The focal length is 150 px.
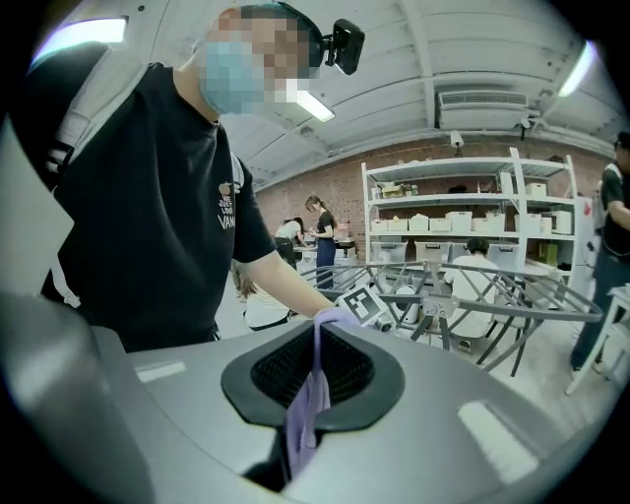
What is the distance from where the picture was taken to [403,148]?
2.050m

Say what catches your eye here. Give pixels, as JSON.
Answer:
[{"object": "purple strip", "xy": [308, 413]}]

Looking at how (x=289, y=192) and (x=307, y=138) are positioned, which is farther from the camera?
(x=289, y=192)

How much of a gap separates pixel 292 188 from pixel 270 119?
192.3 centimetres

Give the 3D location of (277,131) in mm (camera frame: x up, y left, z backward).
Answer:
(2154, 751, -2299)

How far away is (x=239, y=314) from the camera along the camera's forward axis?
1.688 metres

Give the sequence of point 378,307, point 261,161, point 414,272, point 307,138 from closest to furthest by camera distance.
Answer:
point 378,307, point 414,272, point 307,138, point 261,161

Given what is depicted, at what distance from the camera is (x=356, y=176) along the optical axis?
8.745 feet

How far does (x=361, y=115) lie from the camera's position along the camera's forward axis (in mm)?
1849

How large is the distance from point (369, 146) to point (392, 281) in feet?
7.614

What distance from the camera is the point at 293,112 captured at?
5.790 ft

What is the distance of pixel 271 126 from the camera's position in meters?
2.138

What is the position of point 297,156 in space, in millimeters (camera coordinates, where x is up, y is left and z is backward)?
(2283, 495, -3353)

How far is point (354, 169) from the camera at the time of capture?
2671mm

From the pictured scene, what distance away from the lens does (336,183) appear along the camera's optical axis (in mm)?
2965

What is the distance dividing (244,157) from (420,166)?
3.802 meters

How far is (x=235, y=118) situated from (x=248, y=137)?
614 millimetres

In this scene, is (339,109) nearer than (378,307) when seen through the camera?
No
